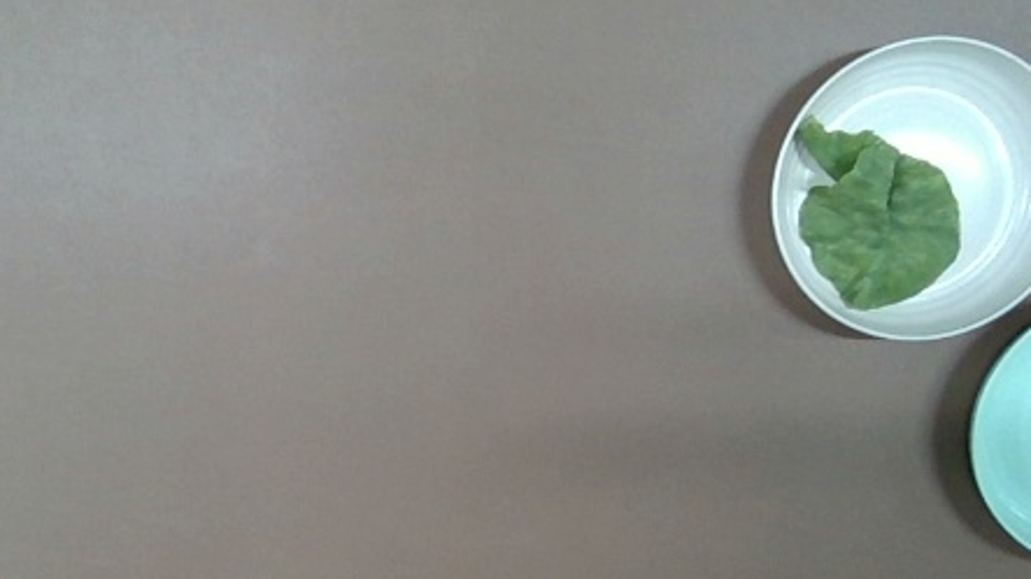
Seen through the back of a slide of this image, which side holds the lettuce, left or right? left
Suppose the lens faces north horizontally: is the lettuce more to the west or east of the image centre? east
